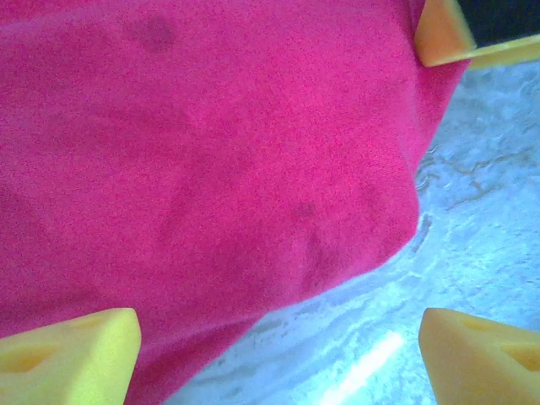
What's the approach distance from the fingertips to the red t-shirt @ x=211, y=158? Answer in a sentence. Counting only the direction the gripper points, the red t-shirt is ahead of the jaw tips by 4.9 cm.
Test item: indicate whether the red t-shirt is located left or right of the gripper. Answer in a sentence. Relative to my fingers, the red t-shirt is on my left.
